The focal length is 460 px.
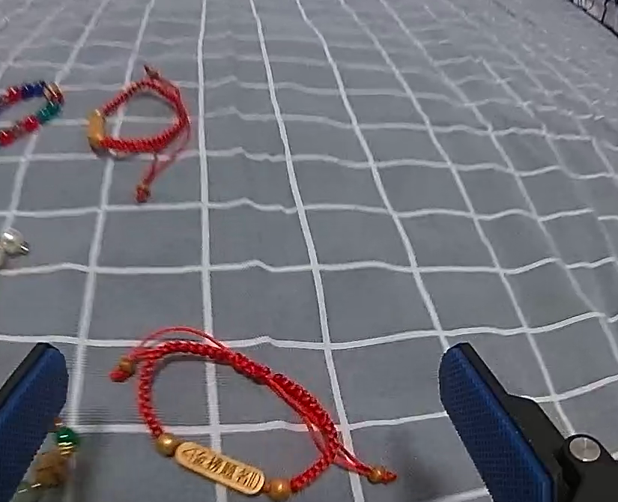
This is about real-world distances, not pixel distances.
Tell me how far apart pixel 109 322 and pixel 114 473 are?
62 mm

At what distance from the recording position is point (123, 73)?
0.28 metres

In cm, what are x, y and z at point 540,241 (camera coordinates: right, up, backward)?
(13.2, 0.4, -23.9)

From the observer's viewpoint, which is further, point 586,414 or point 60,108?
point 60,108

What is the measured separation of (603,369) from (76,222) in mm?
263

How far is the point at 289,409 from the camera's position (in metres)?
0.16

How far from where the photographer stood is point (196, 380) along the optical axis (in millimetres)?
158

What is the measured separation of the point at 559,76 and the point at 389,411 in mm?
389

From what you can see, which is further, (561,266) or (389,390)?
(561,266)

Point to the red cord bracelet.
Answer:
(246, 428)

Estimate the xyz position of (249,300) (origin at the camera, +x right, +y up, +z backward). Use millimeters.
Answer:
(-24, -20, -186)

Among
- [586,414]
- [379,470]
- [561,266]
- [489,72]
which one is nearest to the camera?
[379,470]

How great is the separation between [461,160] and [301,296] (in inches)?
5.71

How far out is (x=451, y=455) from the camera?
15.5cm

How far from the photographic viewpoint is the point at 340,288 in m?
0.20

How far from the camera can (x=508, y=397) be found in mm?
91

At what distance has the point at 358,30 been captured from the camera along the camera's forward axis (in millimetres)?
381

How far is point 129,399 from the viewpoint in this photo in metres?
0.15
